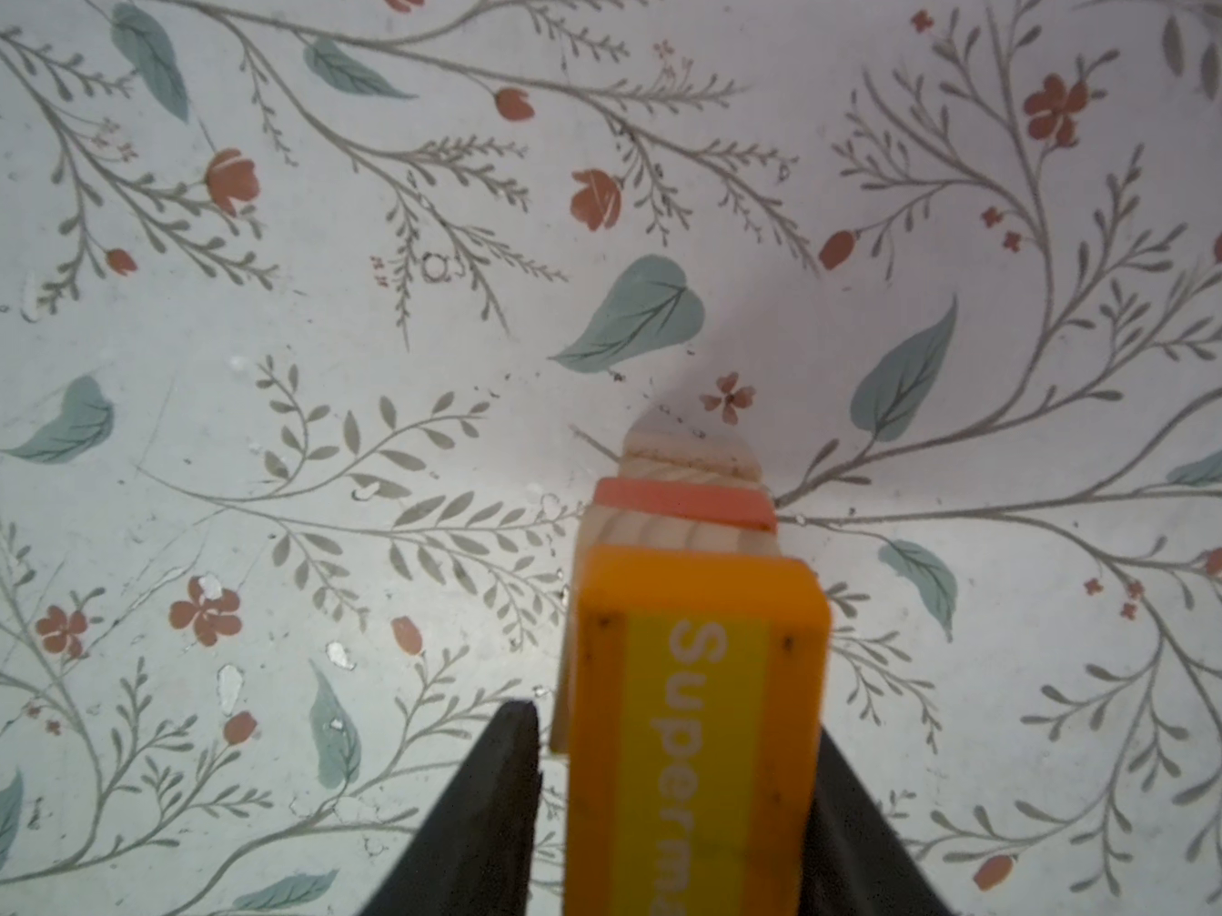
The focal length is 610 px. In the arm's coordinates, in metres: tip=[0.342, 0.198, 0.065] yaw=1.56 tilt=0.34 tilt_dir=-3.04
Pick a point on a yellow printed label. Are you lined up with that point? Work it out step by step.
Yellow printed label: at (694, 665)
Spot straight below the gripper: (649, 740)
Error right in the image ≈ 0.006 m
Error up in the image ≈ 0.027 m
Image right, in the arm's axes = (cos(yaw), sin(yaw)) = (cos(1.56), sin(1.56)) = (0.011, 1.000)
Image up, in the arm's axes = (-sin(yaw), cos(yaw)) = (-1.000, 0.011)
Move = error right × image right + error up × image up = 0.006 × (0.011, 1.000) + 0.027 × (-1.000, 0.011) = (-0.027, 0.006) m
Target = tip + move = (0.342, 0.198) + (-0.027, 0.006) = (0.315, 0.204) m
Length of the move = √((-0.027)² + 0.006²) = 0.028 m
Lined up (within 0.02 m)? 0.028 ≥ 0.02, so no
